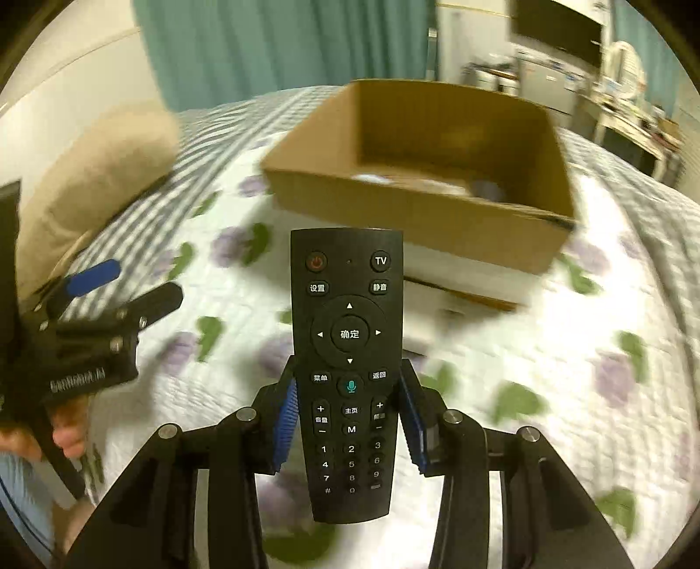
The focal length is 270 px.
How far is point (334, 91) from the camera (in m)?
0.481
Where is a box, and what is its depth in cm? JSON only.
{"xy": [437, 175], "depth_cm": 28.8}
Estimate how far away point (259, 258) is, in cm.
26.3
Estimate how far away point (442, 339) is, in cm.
20.3
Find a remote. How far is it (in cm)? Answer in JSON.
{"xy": [348, 372], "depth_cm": 10.2}
